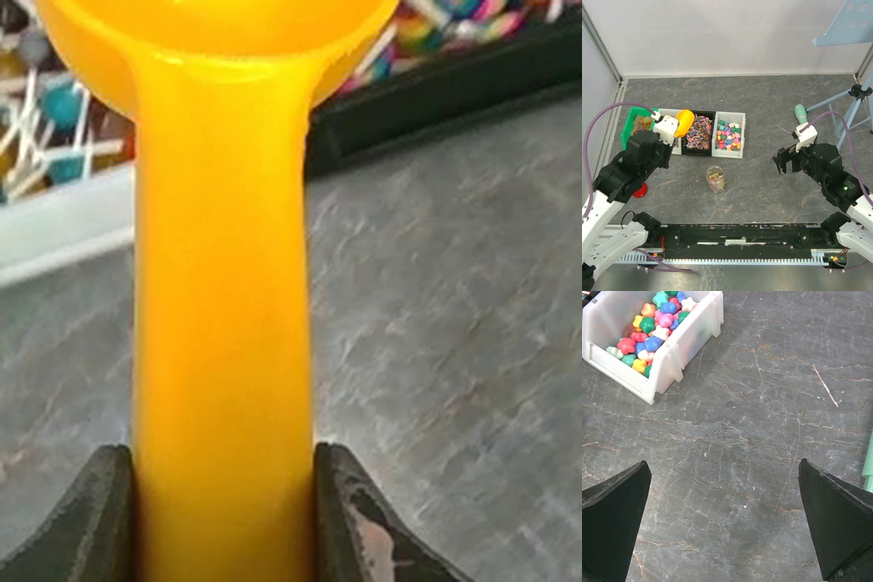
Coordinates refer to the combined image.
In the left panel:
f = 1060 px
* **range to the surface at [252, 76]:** 147 millimetres
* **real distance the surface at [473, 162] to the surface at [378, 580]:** 282 millimetres
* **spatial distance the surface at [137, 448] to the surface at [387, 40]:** 242 millimetres
